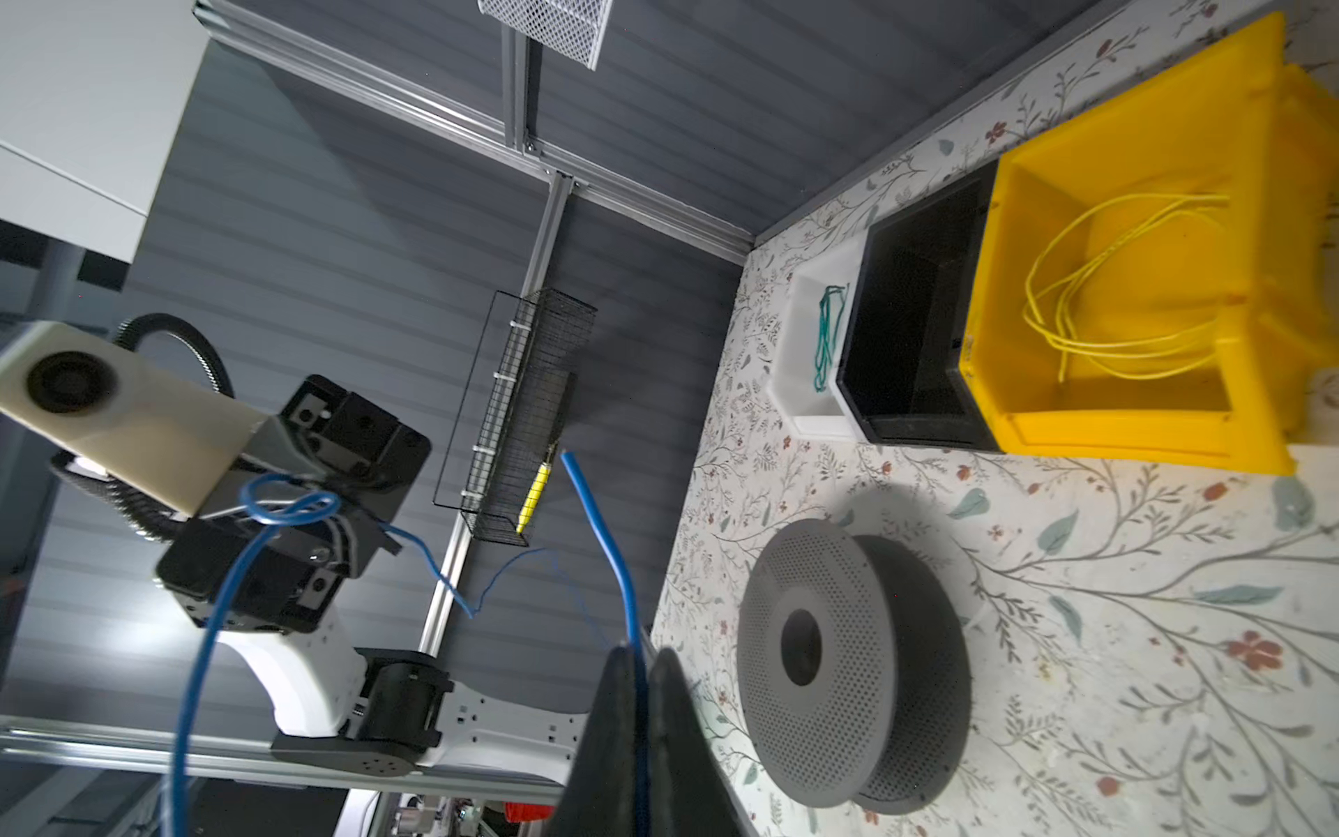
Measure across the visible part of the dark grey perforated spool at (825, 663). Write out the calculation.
Actual size ~ 19.8 cm
Edges: (737, 656), (969, 677)
Size in the image = sqrt((969 - 737)**2 + (677 - 656)**2) = 233 px
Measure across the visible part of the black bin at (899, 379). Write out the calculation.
Actual size ~ 18.5 cm
Edges: (915, 201), (917, 445)
Size in the image = sqrt((917 - 915)**2 + (445 - 201)**2) = 244 px
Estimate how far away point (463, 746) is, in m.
0.479
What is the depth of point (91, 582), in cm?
69.8
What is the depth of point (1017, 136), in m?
0.398
